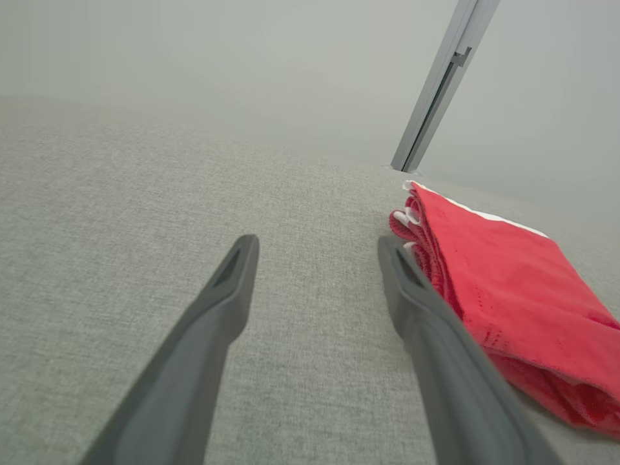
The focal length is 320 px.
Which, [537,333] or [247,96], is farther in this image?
[247,96]

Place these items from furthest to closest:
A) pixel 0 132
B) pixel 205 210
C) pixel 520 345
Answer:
pixel 0 132
pixel 205 210
pixel 520 345

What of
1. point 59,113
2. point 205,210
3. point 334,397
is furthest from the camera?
point 59,113

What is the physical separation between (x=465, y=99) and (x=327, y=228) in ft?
1.750

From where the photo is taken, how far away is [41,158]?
10.53 inches

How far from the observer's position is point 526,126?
62.6 centimetres

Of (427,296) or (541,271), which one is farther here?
(541,271)

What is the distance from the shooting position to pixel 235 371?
0.529 ft

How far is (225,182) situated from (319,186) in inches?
3.54

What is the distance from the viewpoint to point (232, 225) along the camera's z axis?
242 millimetres

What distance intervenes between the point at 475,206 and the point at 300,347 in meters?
0.279

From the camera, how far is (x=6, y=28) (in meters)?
0.591

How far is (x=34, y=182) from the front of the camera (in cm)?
24.0

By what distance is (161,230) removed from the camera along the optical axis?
226 millimetres

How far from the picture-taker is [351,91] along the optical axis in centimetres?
61.5

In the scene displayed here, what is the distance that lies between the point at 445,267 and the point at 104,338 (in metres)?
0.180

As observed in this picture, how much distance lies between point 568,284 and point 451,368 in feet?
0.619

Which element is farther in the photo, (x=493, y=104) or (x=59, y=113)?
(x=493, y=104)

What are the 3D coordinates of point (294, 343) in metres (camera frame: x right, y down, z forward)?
(-0.008, 0.061, 0.178)

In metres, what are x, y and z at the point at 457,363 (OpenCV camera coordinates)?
(0.030, 0.026, 0.062)

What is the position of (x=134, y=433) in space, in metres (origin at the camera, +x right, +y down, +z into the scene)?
(-0.030, 0.035, 0.056)

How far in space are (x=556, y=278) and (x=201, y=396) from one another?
0.712ft

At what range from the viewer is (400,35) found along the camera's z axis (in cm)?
54.8
